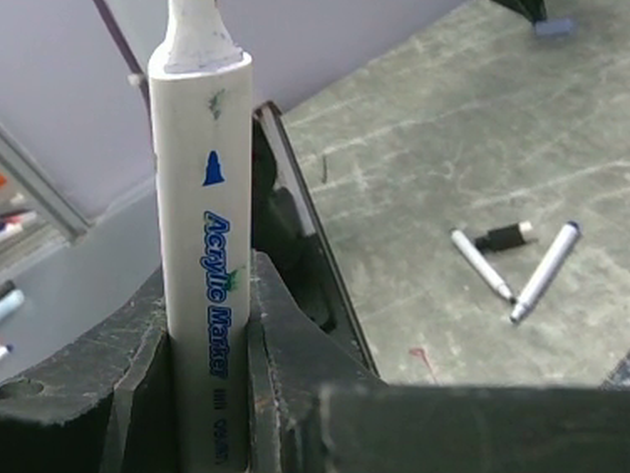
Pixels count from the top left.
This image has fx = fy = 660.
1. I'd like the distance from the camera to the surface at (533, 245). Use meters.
around 0.482 metres
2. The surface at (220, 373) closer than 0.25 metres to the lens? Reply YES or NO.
YES
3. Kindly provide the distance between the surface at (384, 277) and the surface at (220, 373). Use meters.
around 0.432 metres
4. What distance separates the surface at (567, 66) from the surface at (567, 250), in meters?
around 0.216 metres
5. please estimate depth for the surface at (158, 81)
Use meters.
around 0.080 metres
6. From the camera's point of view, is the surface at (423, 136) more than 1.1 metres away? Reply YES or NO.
NO
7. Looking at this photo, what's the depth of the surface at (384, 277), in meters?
around 0.531 metres
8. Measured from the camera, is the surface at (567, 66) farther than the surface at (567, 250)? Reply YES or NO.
YES
